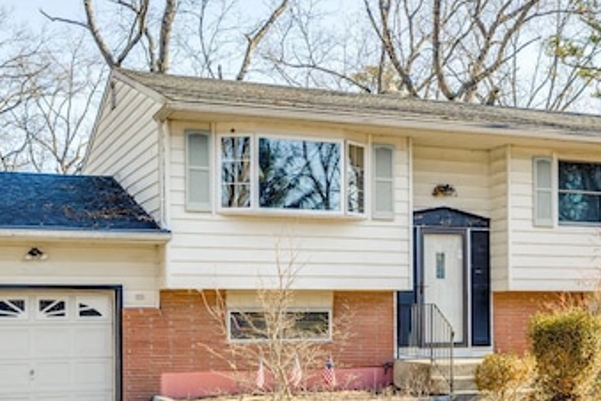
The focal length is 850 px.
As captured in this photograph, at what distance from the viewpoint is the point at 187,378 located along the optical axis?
13520 millimetres

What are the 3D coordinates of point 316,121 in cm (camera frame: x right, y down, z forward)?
(26, -124, 1366)

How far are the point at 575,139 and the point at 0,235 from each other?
962 cm

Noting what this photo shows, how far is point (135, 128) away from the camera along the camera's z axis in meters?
15.0

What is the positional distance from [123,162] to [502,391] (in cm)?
814

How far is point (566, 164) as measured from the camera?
1574 centimetres

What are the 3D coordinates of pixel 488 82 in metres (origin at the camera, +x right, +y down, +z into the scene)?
(6.51, -4.07, 29.61)

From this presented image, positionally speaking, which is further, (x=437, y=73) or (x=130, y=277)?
(x=437, y=73)

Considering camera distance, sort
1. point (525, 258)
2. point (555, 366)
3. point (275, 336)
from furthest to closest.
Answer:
point (525, 258), point (555, 366), point (275, 336)

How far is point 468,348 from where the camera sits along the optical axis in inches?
598

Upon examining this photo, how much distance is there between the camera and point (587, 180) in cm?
1586

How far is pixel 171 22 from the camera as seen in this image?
1076 inches

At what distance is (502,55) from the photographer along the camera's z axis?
94.7ft

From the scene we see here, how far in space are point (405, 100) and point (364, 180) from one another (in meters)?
4.47

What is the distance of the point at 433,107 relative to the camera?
1683 centimetres

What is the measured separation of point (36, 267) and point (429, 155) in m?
6.97

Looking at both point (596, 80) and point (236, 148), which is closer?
point (236, 148)

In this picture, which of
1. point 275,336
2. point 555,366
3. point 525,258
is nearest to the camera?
point 275,336

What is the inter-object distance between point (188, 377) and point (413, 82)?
18.6 metres

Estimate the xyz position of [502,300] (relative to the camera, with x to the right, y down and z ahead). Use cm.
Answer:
(374, 185, 1553)

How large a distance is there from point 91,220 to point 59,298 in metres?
1.30

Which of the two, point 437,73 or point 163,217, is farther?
point 437,73

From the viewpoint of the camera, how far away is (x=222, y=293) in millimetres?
13839
